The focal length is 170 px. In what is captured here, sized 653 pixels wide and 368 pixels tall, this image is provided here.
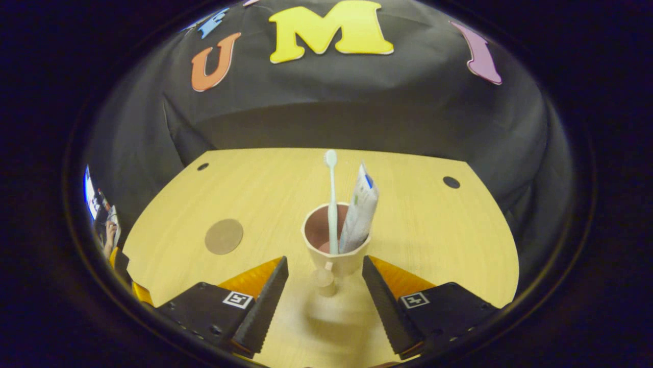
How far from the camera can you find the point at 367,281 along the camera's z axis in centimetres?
12.1

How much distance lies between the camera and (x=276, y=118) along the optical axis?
44.5 centimetres

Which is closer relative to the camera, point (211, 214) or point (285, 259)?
point (285, 259)

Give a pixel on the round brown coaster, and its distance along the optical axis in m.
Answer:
(224, 236), 0.257 m

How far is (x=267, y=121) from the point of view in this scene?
0.455 metres

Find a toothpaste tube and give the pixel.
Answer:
[360, 214]

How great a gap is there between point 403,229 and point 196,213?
0.465m

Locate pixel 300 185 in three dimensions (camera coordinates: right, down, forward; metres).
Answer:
(-0.063, -0.008, 0.366)

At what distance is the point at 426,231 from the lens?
0.249m

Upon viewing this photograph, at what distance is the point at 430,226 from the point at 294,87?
19.70 inches

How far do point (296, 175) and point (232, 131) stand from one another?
1.156 ft

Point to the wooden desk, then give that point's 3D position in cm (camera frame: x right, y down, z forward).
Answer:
[433,240], at (18.6, 10.4, 23.0)

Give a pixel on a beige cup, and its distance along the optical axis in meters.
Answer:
[343, 261], 0.148 meters

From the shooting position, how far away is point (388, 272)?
0.345ft

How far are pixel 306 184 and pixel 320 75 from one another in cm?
32.6

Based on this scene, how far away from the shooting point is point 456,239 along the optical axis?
0.219 meters

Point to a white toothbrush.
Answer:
[331,199]

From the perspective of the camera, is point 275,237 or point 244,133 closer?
point 275,237

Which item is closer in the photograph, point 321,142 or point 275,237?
point 275,237

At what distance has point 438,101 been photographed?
0.295 meters

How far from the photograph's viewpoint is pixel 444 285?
0.064 m

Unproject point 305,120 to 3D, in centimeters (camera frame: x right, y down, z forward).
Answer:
(-6.7, -22.6, 43.8)
